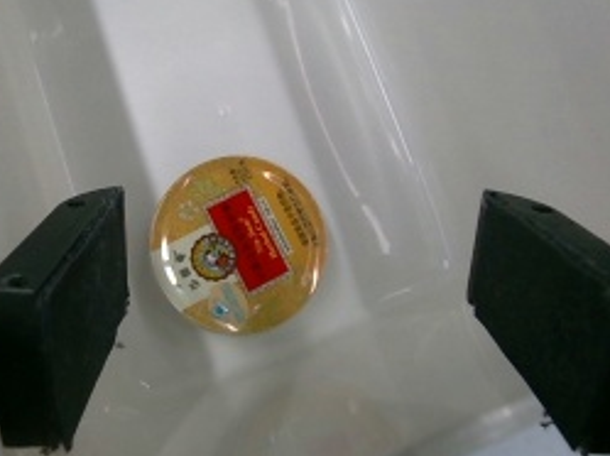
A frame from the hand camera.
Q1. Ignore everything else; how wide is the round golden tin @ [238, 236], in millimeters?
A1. About 68 millimeters.

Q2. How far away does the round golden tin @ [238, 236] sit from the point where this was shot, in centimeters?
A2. About 20.8 centimeters.

